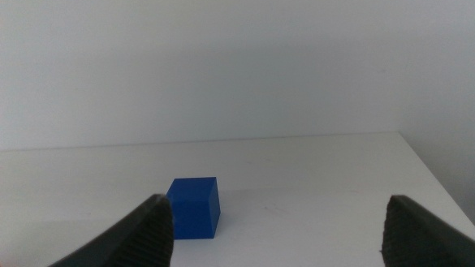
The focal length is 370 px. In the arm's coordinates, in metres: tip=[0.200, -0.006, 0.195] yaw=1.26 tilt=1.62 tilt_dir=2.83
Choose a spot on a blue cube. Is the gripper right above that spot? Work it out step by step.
Blue cube: pixel (195, 207)
Going straight down, the gripper lands: below the picture
Error right in the picture ≈ -0.086 m
Error up in the picture ≈ 0.245 m
Picture right, in the arm's axes = (cos(yaw), sin(yaw)) = (cos(1.26), sin(1.26)) = (0.306, 0.952)
Picture up, in the arm's axes = (-sin(yaw), cos(yaw)) = (-0.952, 0.306)
Move = error right × picture right + error up × picture up = -0.086 × (0.306, 0.952) + 0.245 × (-0.952, 0.306) = (-0.260, -0.007) m
Target = tip + move = (0.200, -0.006) + (-0.260, -0.007) = (-0.060, -0.013) m
Length of the move = √((-0.260)² + (-0.007)²) = 0.260 m
Lined up (within 0.02 m)? 0.260 ≥ 0.02, so no
